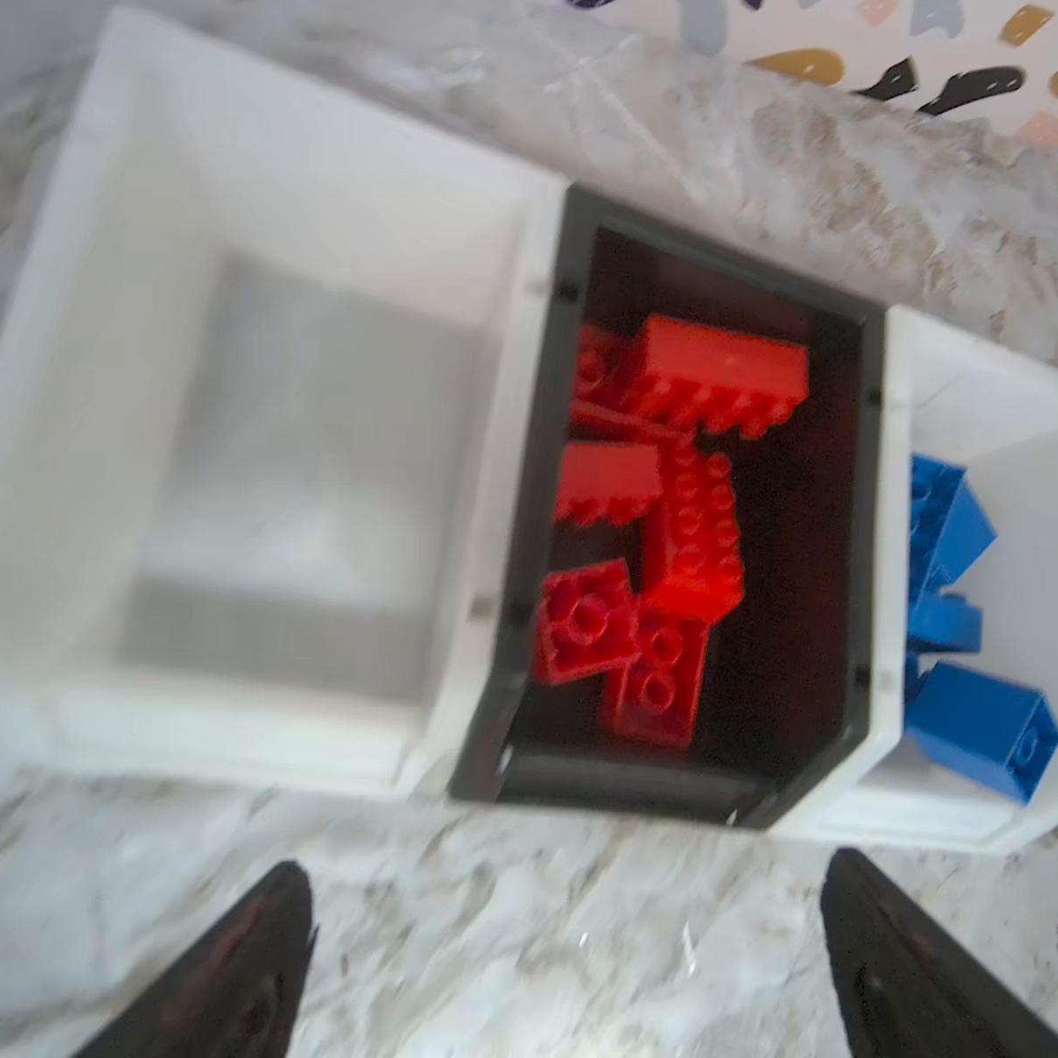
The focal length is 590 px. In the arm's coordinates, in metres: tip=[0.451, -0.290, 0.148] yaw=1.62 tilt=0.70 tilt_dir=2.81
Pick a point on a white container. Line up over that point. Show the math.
White container: pixel (984, 409)
Where the gripper would land: (467, 790)
Gap right in the picture: about 0.209 m
Gap up in the picture: about 0.132 m
Picture right, in the arm's axes = (cos(yaw), sin(yaw)) = (cos(1.62), sin(1.62)) = (-0.049, 0.999)
Picture up, in the arm's axes = (-sin(yaw), cos(yaw)) = (-0.999, -0.049)
Move = gap right * picture right + gap up * picture up = 0.209 * (-0.049, 0.999) + 0.132 * (-0.999, -0.049) = (-0.142, 0.202) m
New position = tip + move = (0.451, -0.290) + (-0.142, 0.202) = (0.309, -0.088) m
Length of the move = sqrt((-0.142)^2 + 0.202^2) = 0.247 m
Lined up before the move (within 0.02 m)? 0.247 >= 0.02, so no
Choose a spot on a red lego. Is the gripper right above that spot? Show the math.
Red lego: pixel (696, 575)
Where the gripper would land: (467, 790)
Gap right in the picture: about 0.081 m
Gap up in the picture: about 0.065 m
Picture right, in the arm's axes = (cos(yaw), sin(yaw)) = (cos(1.62), sin(1.62)) = (-0.049, 0.999)
Picture up, in the arm's axes = (-sin(yaw), cos(yaw)) = (-0.999, -0.049)
Move = gap right * picture right + gap up * picture up = 0.081 * (-0.049, 0.999) + 0.065 * (-0.999, -0.049) = (-0.069, 0.078) m
New position = tip + move = (0.451, -0.290) + (-0.069, 0.078) = (0.382, -0.212) m
Length of the move = sqrt((-0.069)^2 + 0.078^2) = 0.104 m
Lined up (within 0.02 m)? 0.104 >= 0.02, so no
